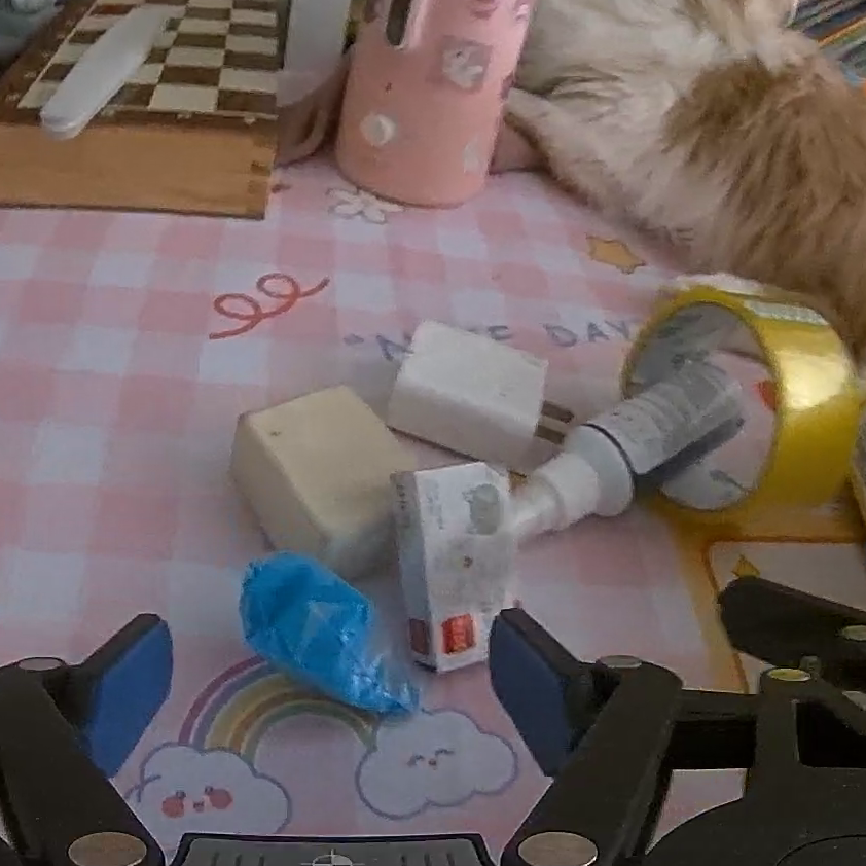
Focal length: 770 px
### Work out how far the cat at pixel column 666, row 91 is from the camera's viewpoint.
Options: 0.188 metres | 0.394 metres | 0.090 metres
0.394 metres

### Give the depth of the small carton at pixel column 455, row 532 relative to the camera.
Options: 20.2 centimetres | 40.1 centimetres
20.2 centimetres

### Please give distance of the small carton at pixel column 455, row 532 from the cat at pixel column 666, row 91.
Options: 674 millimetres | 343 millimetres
343 millimetres

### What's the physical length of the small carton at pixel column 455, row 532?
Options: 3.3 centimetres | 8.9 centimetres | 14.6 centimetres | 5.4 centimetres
5.4 centimetres

